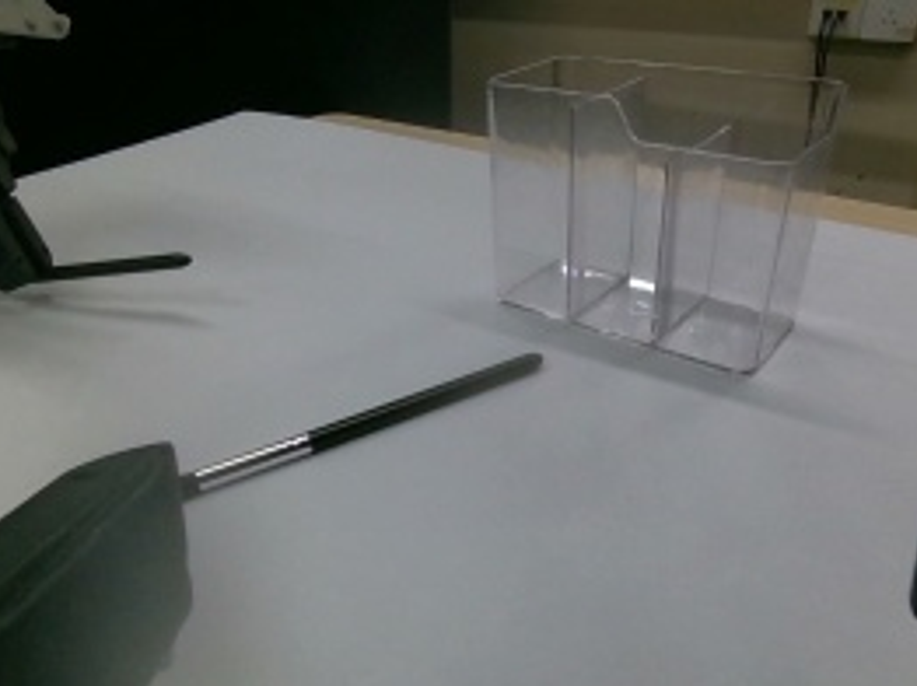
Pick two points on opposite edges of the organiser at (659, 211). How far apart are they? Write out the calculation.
Actual size ≈ 11.6 cm
Edge pixels: (640, 342), (669, 63)
Size in pixels = √((669 − 640)² + (342 − 63)²) = 281 px
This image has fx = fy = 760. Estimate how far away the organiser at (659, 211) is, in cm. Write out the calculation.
Depth = focal length × actual size ÷ size in pixels = 760 × 11.6 ÷ 281 = 31.4 cm
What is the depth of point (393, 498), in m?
0.254
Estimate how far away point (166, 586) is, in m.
0.079
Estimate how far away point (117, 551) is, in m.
0.070
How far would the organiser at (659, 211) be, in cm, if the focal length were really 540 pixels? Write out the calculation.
Depth = focal length × actual size ÷ size in pixels = 540 × 11.6 ÷ 281 = 22.3 cm
